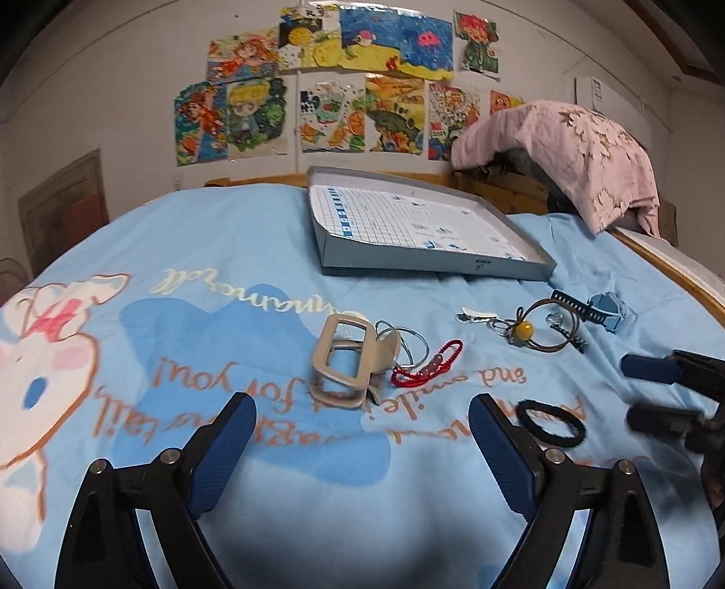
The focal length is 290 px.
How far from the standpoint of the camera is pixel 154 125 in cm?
83.4

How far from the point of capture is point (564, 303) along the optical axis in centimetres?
27.5

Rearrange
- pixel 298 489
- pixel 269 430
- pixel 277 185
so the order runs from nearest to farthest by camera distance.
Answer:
pixel 298 489 → pixel 269 430 → pixel 277 185

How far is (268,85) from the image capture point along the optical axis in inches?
34.50

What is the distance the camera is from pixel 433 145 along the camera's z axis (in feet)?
3.608

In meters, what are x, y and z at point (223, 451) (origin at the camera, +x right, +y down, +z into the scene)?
(-0.047, 0.051, 0.077)

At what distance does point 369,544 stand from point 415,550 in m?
0.021

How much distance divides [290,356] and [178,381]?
0.254 feet

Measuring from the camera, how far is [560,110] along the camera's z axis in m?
0.516

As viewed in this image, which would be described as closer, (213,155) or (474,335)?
(474,335)

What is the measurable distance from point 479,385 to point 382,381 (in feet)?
0.221

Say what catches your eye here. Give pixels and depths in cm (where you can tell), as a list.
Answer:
- yellow bead (524, 330): 23.3 cm
- red beaded bracelet (428, 367)
- shallow grey tray (433, 266): 30.2 cm
- blue watch (601, 310): 25.2 cm
- small white clip (475, 315): 27.4 cm
- blue bedspread (283, 516): 8.9 cm

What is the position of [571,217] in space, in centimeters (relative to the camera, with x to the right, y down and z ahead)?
(46.9, -18.5, 51.0)

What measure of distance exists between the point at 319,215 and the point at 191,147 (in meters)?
1.012

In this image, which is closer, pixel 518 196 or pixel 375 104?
pixel 518 196

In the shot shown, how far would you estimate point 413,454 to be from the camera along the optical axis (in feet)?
0.422

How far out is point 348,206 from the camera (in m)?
0.394

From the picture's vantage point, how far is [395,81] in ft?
3.090
